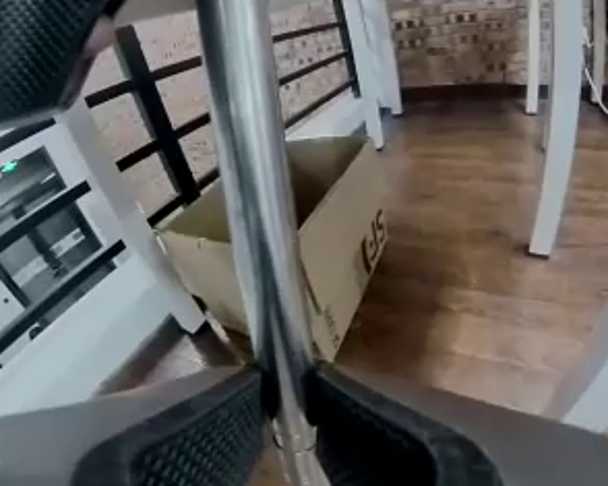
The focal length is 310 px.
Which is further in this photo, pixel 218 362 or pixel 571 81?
pixel 218 362

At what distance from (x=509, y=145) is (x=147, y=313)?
55.38 inches

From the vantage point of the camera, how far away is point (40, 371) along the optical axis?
1.876ft

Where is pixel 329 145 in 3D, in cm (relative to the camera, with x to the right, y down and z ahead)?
(6.4, -23.8, 74.1)

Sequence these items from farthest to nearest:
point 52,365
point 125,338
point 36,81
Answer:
point 125,338 > point 52,365 > point 36,81

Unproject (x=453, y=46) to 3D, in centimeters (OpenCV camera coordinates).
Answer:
(87.5, -111.1, 150.5)

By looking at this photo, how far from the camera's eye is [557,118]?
0.47m

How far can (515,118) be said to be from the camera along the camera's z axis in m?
1.29

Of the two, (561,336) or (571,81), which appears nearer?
(571,81)

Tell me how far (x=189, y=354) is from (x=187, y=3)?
0.80 meters

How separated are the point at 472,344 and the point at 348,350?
23.8cm

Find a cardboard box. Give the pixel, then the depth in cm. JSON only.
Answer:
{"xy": [323, 222], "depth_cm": 49.4}

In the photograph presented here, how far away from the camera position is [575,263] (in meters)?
0.60

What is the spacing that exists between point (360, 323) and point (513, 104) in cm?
158.2

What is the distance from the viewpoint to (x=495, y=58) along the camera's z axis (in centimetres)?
143.4

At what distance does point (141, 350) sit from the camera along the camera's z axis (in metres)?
0.72

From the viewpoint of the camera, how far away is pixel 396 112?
1646 mm

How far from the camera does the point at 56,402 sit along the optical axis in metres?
0.57
